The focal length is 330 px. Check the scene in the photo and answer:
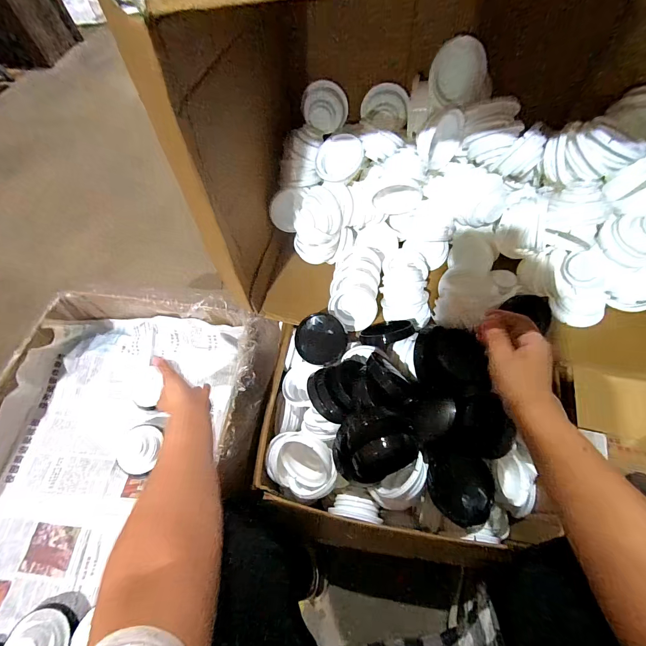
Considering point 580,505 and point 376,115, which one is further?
point 376,115

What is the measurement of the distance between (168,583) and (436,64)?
677mm

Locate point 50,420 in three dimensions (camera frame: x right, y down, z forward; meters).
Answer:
(-0.528, 0.191, 0.616)

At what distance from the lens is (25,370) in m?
0.581

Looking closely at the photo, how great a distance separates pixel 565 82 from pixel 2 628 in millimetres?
1171

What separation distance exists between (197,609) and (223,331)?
0.481 metres

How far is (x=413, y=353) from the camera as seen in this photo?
49.0 centimetres

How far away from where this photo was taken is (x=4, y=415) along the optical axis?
556mm

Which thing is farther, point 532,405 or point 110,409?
point 110,409

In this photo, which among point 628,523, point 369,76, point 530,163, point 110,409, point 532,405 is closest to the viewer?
point 628,523

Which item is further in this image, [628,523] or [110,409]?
[110,409]

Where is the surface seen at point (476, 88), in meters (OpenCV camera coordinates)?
(0.223, -0.339, 0.498)

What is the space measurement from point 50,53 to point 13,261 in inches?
49.82

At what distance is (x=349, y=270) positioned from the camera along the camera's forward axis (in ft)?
1.947

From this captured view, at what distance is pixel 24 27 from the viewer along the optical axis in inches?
61.72

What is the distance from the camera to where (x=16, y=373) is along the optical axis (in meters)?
0.572

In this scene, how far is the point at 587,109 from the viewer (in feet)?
1.678

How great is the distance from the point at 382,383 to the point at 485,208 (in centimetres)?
31.9

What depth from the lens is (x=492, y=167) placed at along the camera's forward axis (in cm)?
50.3

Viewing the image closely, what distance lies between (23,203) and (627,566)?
1.796m

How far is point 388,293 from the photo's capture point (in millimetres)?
584

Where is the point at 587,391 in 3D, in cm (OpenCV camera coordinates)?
(69.3, 18.5, 85.5)

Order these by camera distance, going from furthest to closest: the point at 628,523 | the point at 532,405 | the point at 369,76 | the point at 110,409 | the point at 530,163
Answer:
the point at 110,409
the point at 369,76
the point at 530,163
the point at 532,405
the point at 628,523
